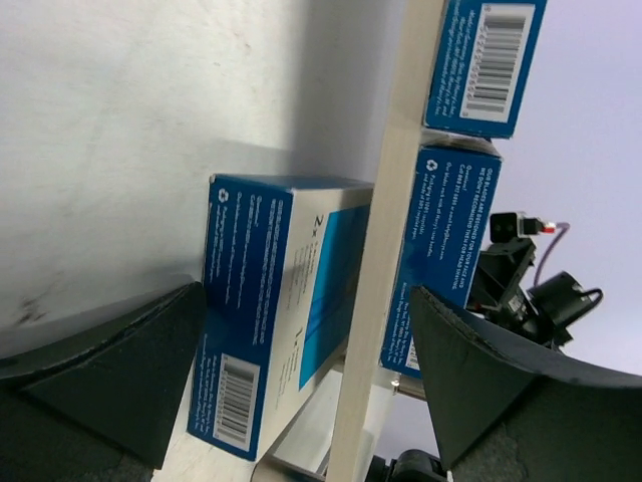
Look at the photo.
Gripper pointing at the blue-and-white box located at (x=286, y=235) with under 39 mm of offset from its axis? Write 1 for yes and 0 for no.
1

Distance, please: fingertips to the blue box located at (x=457, y=168). Answer in a sentence.
It measures 82 mm.

